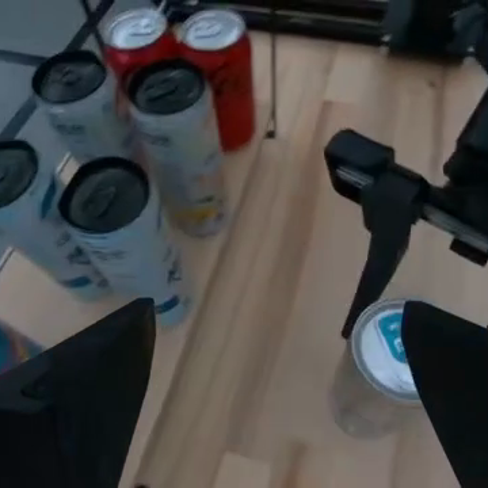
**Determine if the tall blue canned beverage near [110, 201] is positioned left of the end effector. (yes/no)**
yes

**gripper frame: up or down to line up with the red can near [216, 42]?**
It's up.

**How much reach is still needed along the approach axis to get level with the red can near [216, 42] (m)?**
0.306 m forward.

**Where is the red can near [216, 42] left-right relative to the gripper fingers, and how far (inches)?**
About 1.6 in to the left, I think.

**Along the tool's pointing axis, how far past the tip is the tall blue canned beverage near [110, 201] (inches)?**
I'd say 5.8 in.

